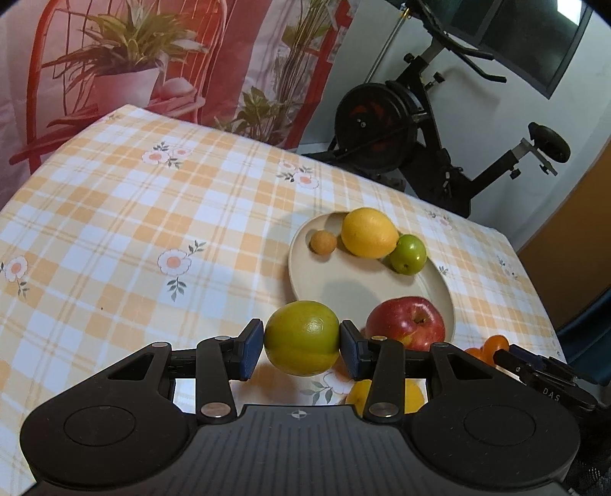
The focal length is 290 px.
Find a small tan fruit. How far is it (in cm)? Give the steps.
Pixel: (323, 242)
Opposite edges: (311, 238), (336, 247)
Apparent size = √((336 − 311)² + (247 − 238)²) = 27 px
True size ≈ 2.8 cm
Distance from the camera = focal length × true size / apparent size = 290 × 2.8 / 27 = 30.1 cm
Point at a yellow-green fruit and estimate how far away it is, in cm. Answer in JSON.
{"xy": [302, 331], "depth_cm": 14.0}
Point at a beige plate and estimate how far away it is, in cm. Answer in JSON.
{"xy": [351, 285], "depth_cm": 29.1}
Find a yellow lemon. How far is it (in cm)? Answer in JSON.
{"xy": [414, 403], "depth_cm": 16.8}
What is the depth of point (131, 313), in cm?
19.7
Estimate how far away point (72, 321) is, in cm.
17.0
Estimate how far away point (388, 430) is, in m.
0.053
